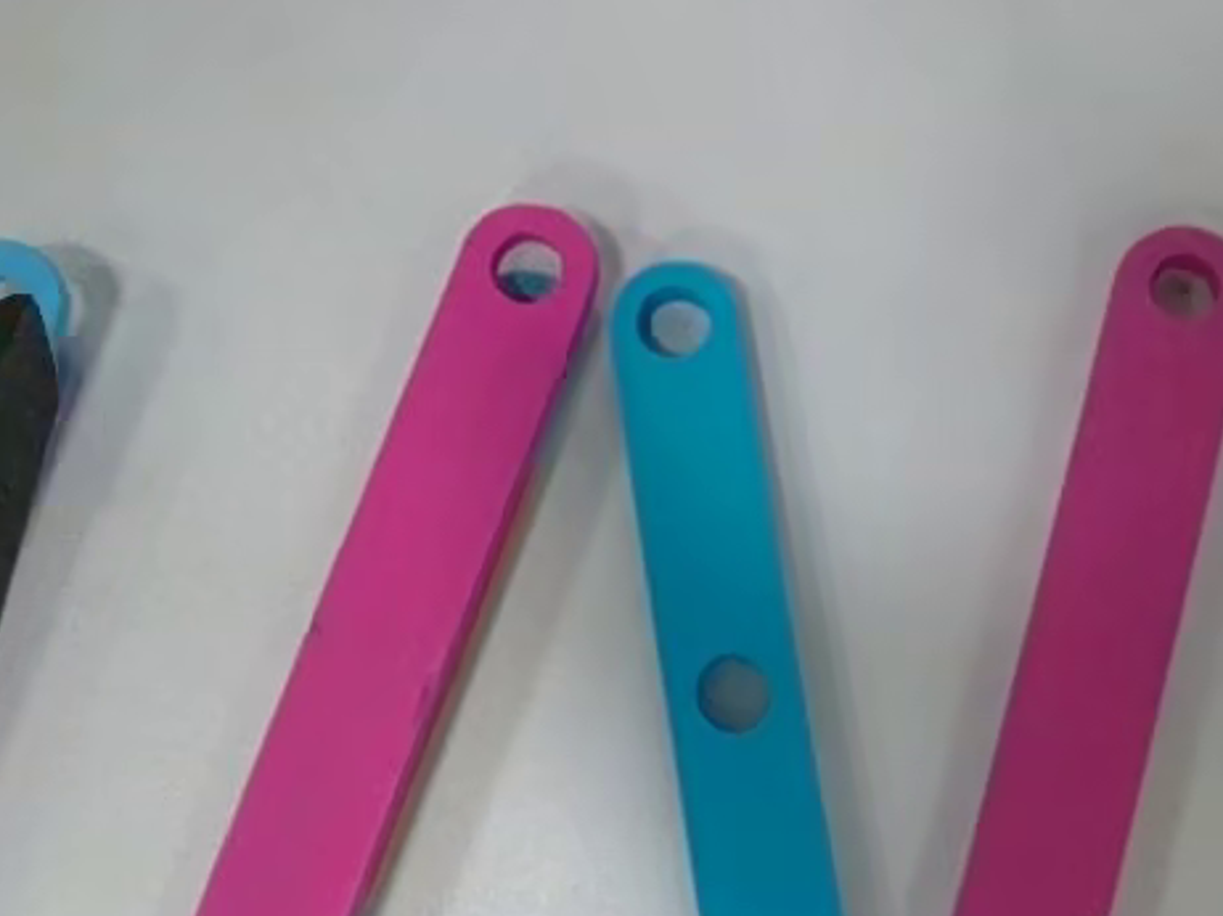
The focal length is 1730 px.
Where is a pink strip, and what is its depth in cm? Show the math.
Location: (361, 708)
Opposite edges: (301, 649), (444, 705)
Span in the image = sqrt((444 - 301)^2 + (705 - 649)^2) = 154 px
Physical span: about 2.0 cm
Depth = focal length * physical span / span in the image = 1730 * 2.0 / 154 = 22.5 cm
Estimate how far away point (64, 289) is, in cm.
24.5
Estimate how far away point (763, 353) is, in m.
0.238
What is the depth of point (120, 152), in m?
0.261
